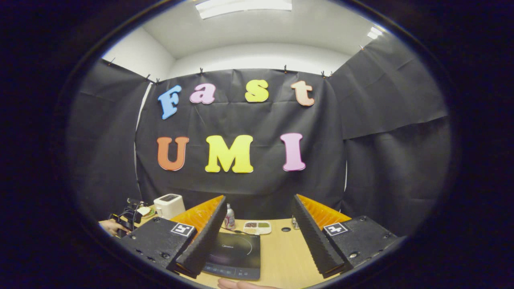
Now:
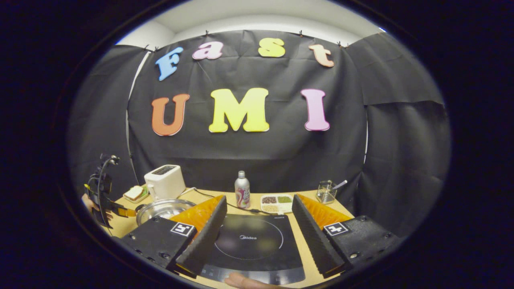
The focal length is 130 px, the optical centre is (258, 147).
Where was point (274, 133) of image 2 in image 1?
[257, 174]
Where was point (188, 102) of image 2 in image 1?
[188, 145]
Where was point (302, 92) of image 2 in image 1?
[281, 137]
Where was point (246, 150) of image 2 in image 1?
[234, 186]
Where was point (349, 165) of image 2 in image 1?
[327, 196]
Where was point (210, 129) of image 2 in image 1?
[206, 169]
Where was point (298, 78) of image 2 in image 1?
[279, 122]
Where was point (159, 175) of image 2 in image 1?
[165, 201]
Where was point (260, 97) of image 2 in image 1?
[246, 144]
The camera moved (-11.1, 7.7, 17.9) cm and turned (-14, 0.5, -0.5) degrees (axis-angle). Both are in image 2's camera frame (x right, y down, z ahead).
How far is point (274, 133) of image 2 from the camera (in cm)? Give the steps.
Same point in image 1: (257, 174)
Lens distortion: small
Without the rotation = (257, 174) rotated by (14, -0.5, 0.5) degrees = (256, 142)
Parallax in x = 256 - 274 = -18 px
Pixels from centre = 256 - 258 = -2 px
Depth = (focal length * move right - pixels from centre * move ahead) / parallax = (130 * (-11.1) - (-2) * 17.9) / (-18) = (-1443 - (-35.8)) / (-18) = -1407.2 / (-18) = 78.2 cm
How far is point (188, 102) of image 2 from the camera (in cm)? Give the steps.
Same point in image 1: (188, 145)
Lens distortion: too large to triangulate
Depth by eye ≈ 70.5 cm
